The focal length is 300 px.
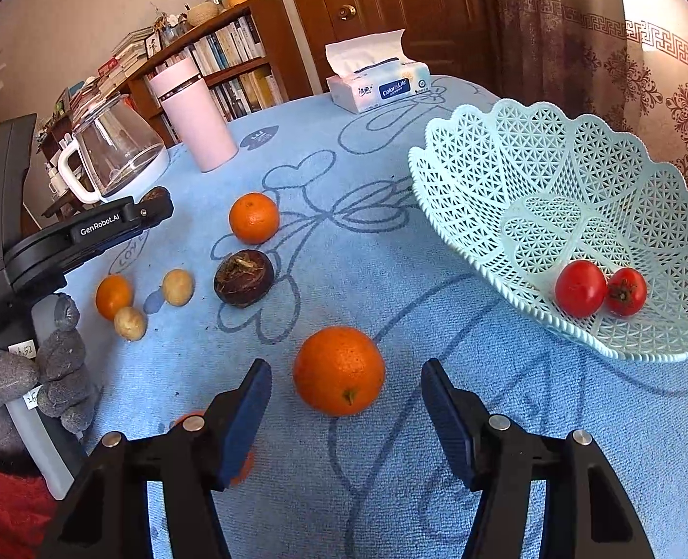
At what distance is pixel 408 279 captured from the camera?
16.8 cm

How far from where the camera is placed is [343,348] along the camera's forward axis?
0.113 metres

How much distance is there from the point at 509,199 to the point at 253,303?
0.628ft

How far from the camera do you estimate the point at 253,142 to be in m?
0.379

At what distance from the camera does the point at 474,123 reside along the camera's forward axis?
0.181 m

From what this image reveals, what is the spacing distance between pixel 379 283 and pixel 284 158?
0.692 feet

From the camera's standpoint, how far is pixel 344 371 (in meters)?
0.109

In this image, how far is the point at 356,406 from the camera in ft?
0.370

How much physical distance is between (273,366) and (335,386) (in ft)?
0.188

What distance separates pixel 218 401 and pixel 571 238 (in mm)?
210

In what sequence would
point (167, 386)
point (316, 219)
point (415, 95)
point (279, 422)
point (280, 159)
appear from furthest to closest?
point (415, 95) > point (280, 159) > point (316, 219) > point (167, 386) > point (279, 422)

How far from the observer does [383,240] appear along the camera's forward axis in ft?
0.634

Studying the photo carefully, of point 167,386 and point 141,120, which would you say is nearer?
point 167,386

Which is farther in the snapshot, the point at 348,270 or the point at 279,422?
the point at 348,270

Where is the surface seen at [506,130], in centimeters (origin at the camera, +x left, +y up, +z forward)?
(-12.5, 11.6, 18.5)

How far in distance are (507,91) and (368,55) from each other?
2.404 feet

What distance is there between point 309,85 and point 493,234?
4.252 ft

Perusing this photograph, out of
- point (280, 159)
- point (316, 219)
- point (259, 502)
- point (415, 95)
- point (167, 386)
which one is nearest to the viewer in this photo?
point (259, 502)

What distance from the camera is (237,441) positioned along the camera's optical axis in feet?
0.241

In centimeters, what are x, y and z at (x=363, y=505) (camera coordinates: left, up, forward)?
(-0.8, -9.3, 9.8)

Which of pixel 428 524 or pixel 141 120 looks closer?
pixel 428 524

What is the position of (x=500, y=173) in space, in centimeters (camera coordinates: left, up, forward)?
(-11.4, 7.8, 18.8)

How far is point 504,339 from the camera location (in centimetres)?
13.0
